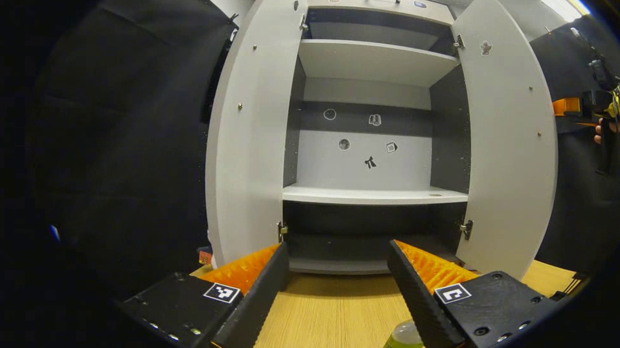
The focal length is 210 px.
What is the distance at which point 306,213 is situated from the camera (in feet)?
2.17

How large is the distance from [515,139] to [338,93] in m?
0.55

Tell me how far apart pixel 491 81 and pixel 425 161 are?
0.41 meters

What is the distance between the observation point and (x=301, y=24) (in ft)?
1.25

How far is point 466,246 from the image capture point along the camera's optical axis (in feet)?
1.15

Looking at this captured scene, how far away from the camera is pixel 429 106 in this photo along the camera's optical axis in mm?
598

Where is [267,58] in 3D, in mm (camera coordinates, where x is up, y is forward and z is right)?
(194, 258, -71)

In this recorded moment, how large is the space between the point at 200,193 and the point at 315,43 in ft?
2.61

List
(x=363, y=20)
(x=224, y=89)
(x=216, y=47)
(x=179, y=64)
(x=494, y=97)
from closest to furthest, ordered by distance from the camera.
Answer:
(x=224, y=89), (x=494, y=97), (x=363, y=20), (x=179, y=64), (x=216, y=47)

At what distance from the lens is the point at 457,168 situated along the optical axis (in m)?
0.44

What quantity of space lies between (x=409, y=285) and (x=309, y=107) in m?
0.65

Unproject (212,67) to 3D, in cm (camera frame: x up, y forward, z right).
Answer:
(57.1, 79.3, -50.8)

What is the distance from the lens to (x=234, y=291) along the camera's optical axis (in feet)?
0.26

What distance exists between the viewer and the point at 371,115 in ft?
2.06

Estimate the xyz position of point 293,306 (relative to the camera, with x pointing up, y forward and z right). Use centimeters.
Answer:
(-36.1, 39.1, -5.5)

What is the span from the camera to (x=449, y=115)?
0.47 metres

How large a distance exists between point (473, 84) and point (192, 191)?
3.448 ft

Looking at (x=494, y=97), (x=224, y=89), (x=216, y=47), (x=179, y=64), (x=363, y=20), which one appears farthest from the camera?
(x=216, y=47)

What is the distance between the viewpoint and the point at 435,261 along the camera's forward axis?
100 millimetres

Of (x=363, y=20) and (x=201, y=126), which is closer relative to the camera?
(x=363, y=20)

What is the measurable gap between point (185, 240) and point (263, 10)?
902mm

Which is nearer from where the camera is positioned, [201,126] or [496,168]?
[496,168]

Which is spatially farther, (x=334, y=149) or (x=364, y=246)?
(x=334, y=149)
